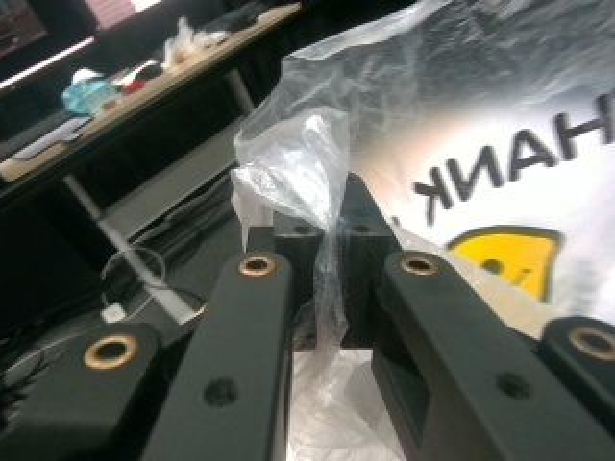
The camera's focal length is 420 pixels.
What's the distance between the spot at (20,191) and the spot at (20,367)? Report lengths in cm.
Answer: That's roughly 107.4cm.
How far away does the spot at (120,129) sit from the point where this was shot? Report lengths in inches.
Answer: 38.8in.
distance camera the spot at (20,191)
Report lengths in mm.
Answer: 851mm.
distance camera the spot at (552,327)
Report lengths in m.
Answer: 0.065m.
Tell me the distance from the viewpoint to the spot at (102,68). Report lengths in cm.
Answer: Roughly 136.2cm.
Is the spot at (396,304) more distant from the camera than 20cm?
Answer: no
